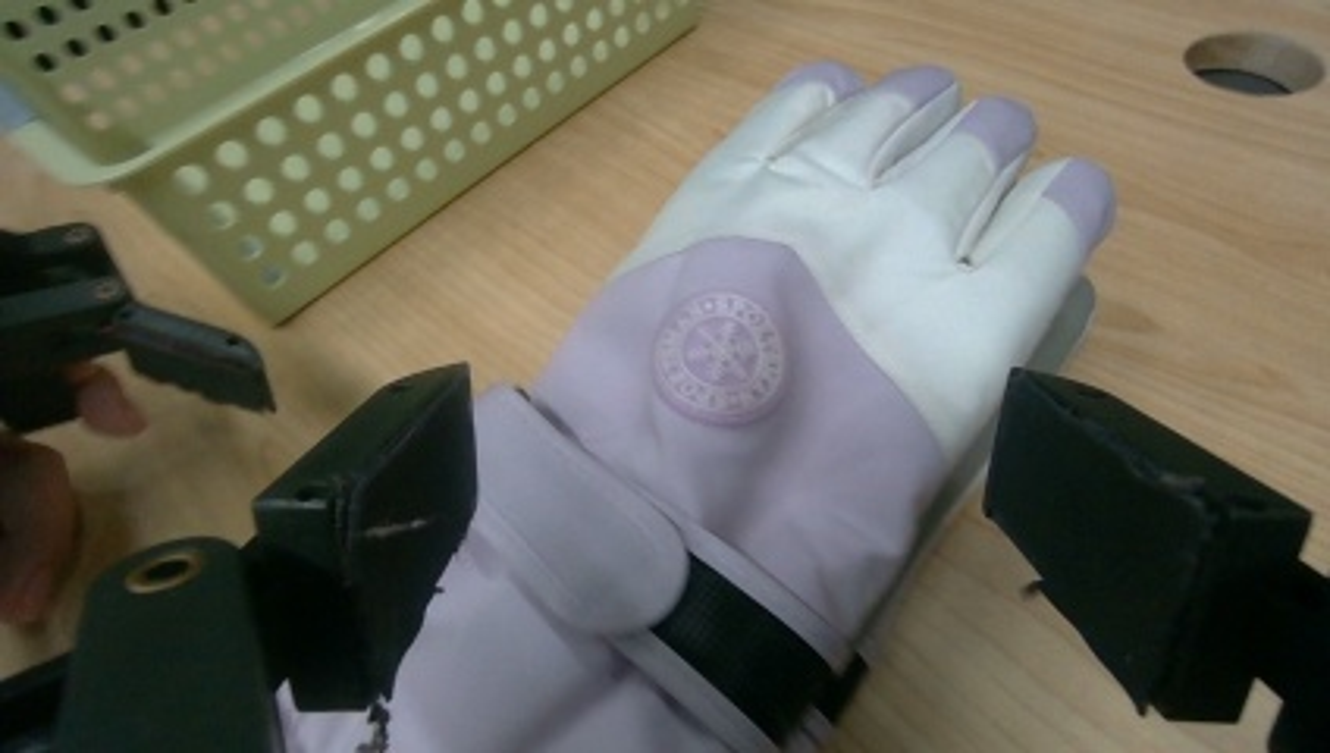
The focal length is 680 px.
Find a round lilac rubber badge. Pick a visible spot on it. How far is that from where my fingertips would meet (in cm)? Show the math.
Where the fingertips would meet: pixel (717, 415), depth ~ 11.2 cm
Round lilac rubber badge: pixel (716, 340), depth ~ 14.1 cm
Ahead = object depth - fingertip depth = 14.1 - 11.2 = 2.9 cm
Right of the fingertips ~ 0.2 cm
Down from the fingertips ~ -1.4 cm
Distance = sqrt(ahead**2 + right**2 + down**2) = sqrt(2.9**2 + 0.2**2 + (-1.4)**2) = 3.2 cm
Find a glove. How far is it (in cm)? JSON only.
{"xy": [723, 453], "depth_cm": 13.5}
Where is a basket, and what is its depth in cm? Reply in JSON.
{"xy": [290, 120], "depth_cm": 23.3}
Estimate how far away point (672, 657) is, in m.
0.117
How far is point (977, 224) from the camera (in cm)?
16.5
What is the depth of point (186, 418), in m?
0.251
